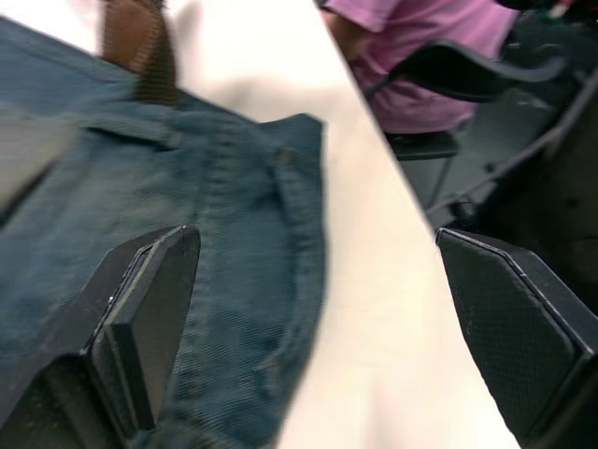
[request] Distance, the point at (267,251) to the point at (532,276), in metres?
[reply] 0.145m.
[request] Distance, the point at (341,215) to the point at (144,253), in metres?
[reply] 0.182m.
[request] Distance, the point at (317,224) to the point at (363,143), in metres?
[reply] 0.117m.
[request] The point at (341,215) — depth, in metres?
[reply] 0.245m.
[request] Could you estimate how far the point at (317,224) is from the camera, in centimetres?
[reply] 22.3cm.
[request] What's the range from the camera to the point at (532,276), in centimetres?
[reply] 6.9cm.
